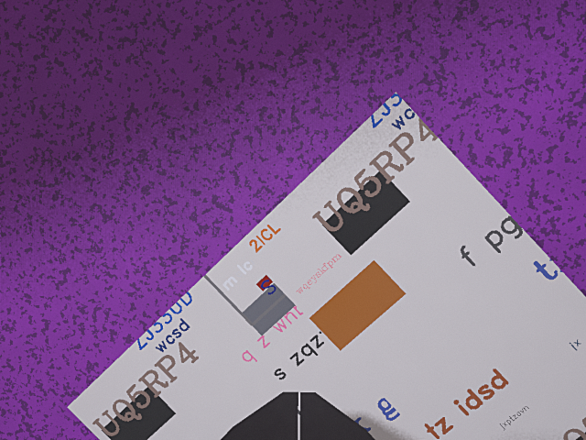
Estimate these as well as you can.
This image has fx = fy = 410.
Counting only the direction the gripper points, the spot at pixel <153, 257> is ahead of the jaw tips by 1.6 in.
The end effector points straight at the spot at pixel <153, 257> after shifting 2.6 in left and 1.9 in up.
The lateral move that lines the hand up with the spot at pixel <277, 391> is 0.4 in left.
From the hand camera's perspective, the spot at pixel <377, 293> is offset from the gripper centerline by 1.3 in up.
